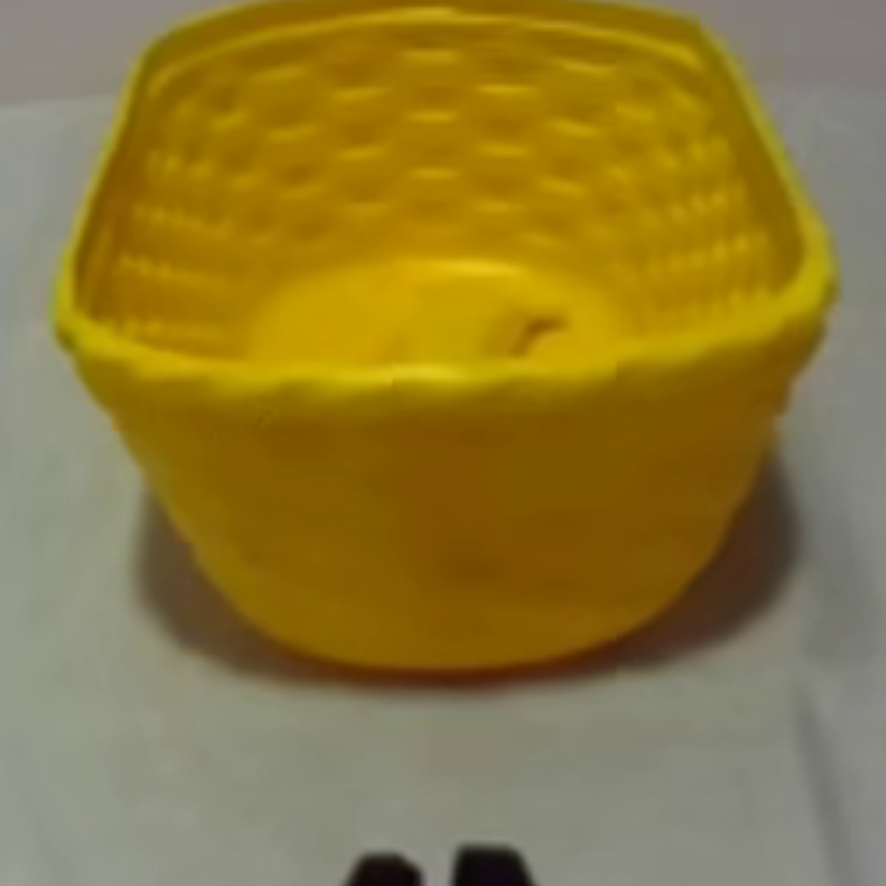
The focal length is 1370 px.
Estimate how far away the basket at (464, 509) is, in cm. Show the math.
Actual span ≈ 16.6 cm
Edge pixels: (54, 327), (824, 327)
Span in the image = 824 - 54 = 770 px
Distance from the camera = focal length * actual span / span in the image = 1370 * 16.6 / 770 = 29.5 cm
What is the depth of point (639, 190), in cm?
42.5
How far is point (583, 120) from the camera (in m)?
0.427
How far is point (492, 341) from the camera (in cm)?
44.2
